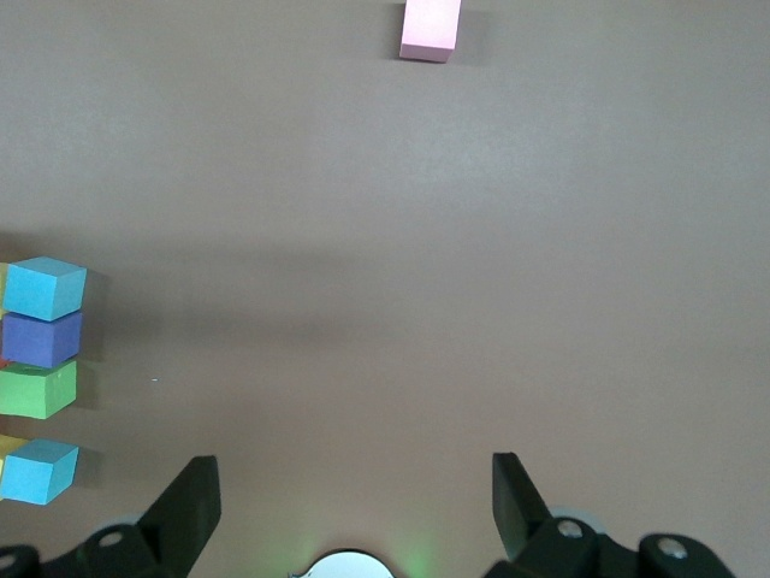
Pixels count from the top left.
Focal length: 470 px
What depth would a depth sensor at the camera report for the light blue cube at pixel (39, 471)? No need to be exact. 620 millimetres
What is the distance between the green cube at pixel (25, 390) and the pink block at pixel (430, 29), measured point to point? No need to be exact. 663 millimetres
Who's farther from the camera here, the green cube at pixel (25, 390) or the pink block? the green cube
